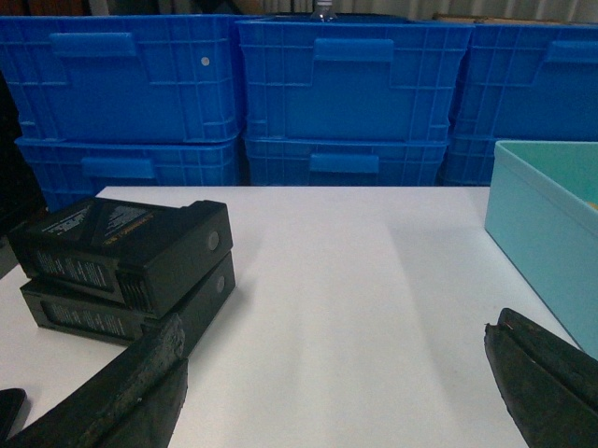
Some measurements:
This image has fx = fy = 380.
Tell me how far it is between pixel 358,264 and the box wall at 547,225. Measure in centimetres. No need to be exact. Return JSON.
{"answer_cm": 17}

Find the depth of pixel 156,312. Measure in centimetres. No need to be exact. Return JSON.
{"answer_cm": 24}

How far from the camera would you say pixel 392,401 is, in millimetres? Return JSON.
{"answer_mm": 249}

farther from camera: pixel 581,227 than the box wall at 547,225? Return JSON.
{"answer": false}

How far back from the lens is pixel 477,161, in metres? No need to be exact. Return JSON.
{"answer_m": 0.61}

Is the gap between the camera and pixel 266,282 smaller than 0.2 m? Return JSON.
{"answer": false}

